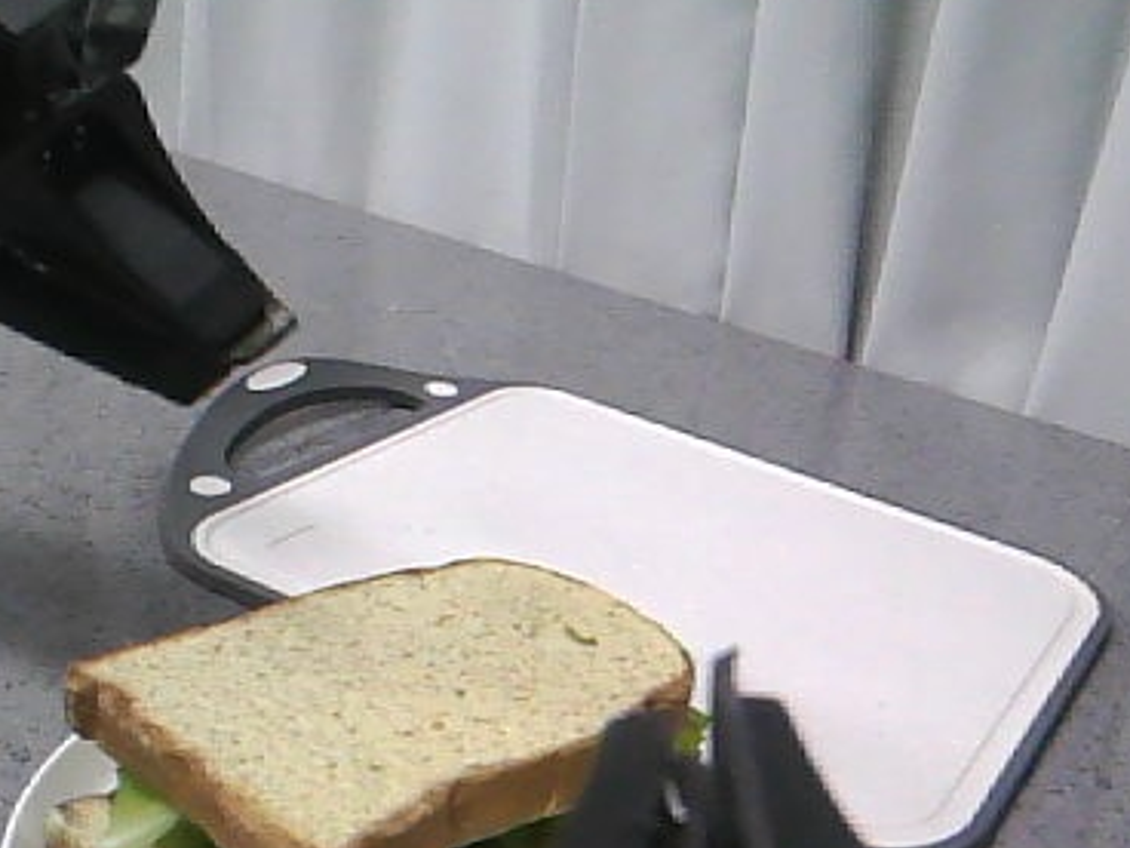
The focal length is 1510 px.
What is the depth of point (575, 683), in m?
0.395
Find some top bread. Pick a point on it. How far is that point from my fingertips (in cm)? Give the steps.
Where the fingertips would meet: pixel (711, 825), depth ≈ 11.7 cm
Top bread: pixel (379, 723), depth ≈ 36.7 cm
Ahead = object depth - fingertip depth = 36.7 - 11.7 = 25.0 cm
Right of the fingertips ≈ -7.4 cm
Down from the fingertips ≈ 4.4 cm
Straight-line distance = √(ahead² + right² + down²) = √(25.0² + (-7.4)² + 4.4²) = 26.4 cm
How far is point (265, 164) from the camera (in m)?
1.033
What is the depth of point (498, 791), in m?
0.353
